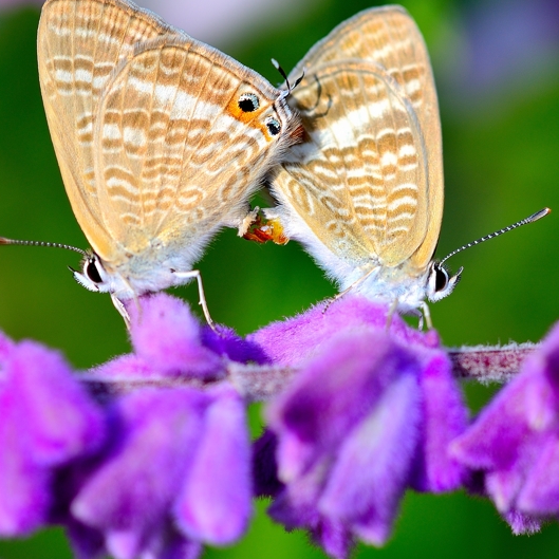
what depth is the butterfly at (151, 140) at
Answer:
~11 cm
